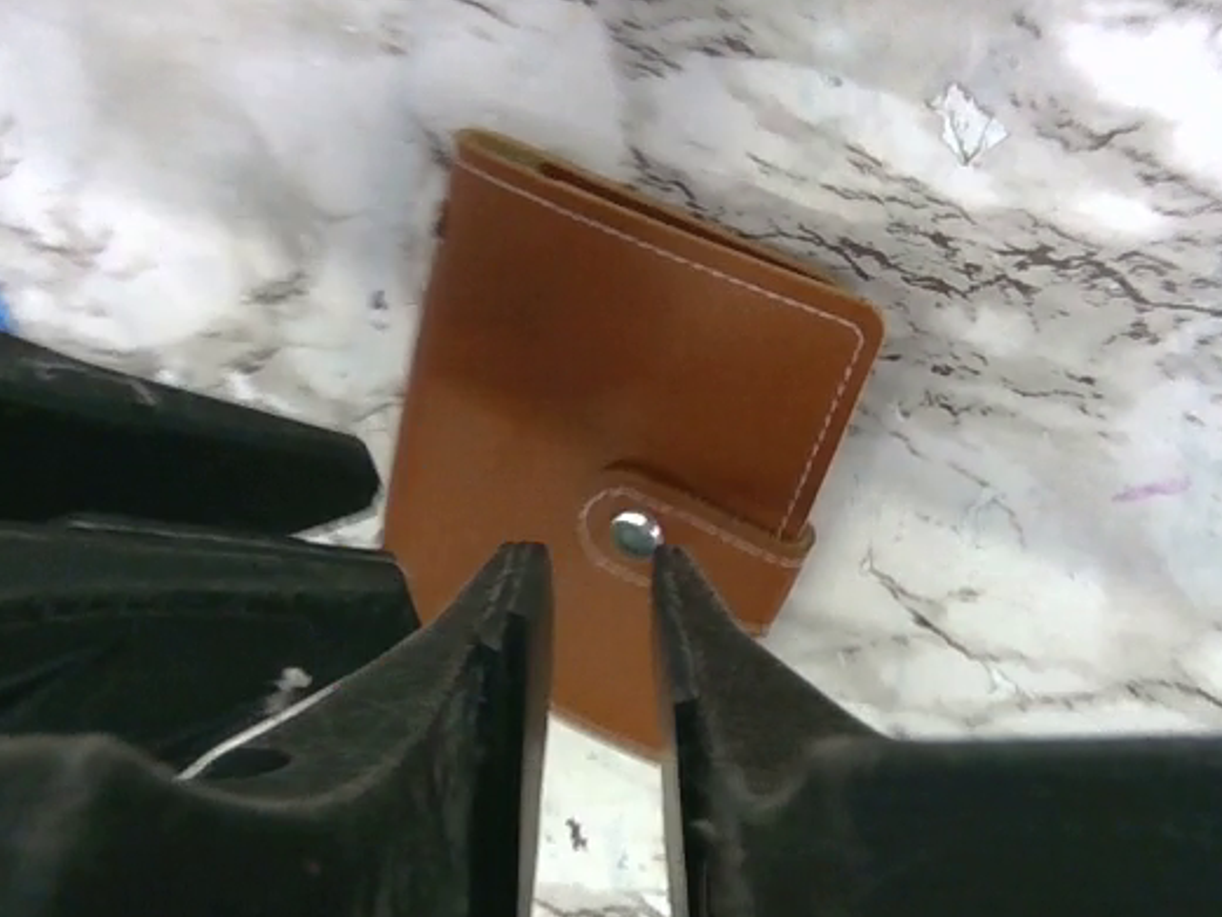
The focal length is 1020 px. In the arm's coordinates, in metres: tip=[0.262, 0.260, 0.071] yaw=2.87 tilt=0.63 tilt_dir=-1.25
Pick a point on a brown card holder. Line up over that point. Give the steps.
Brown card holder: pixel (646, 359)
Going straight down, the gripper lands at: (668, 493)
Error right in the image ≈ -0.004 m
Error up in the image ≈ 0.023 m
Image right, in the arm's axes = (cos(yaw), sin(yaw)) = (cos(2.87), sin(2.87)) = (-0.963, 0.268)
Image up, in the arm's axes = (-sin(yaw), cos(yaw)) = (-0.268, -0.963)
Move = error right × image right + error up × image up = -0.004 × (-0.963, 0.268) + 0.023 × (-0.268, -0.963) = (-0.002, -0.023) m
New position = tip + move = (0.262, 0.260) + (-0.002, -0.023) = (0.260, 0.237) m
Length of the move = √((-0.002)² + (-0.023)²) = 0.023 m
Already lined up (within 0.02 m)? 0.023 ≥ 0.02, so no
